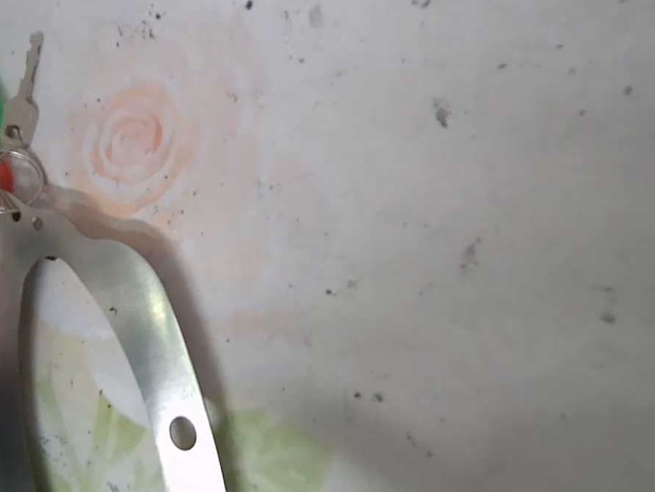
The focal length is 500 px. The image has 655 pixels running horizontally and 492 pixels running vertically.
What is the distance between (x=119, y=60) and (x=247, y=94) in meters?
0.047

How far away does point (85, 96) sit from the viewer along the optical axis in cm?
14.9

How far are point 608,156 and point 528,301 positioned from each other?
3.0 cm

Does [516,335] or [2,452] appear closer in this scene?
[516,335]

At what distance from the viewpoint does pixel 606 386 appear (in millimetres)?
108

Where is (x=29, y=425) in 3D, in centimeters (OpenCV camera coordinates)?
(-10.2, 5.7, 15.0)

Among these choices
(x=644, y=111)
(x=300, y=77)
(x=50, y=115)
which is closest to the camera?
(x=644, y=111)

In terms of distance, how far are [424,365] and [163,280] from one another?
2.90 inches

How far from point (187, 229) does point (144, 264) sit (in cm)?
1.6

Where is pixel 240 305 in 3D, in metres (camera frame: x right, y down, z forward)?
(-0.024, 0.015, 0.130)

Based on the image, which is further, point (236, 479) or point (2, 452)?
point (2, 452)

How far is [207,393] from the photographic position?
131mm

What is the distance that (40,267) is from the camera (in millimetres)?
151

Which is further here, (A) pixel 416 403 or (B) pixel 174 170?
(B) pixel 174 170

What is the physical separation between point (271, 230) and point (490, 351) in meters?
0.057

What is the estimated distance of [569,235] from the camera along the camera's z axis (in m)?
0.111

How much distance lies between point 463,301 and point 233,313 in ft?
0.187

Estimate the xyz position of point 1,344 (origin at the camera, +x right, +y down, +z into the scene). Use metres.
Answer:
(-0.114, 0.032, 0.153)

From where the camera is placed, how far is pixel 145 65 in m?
0.144

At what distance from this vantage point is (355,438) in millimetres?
120

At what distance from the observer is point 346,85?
0.413ft

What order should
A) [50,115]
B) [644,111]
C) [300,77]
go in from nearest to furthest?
[644,111] < [300,77] < [50,115]

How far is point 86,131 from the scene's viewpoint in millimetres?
149
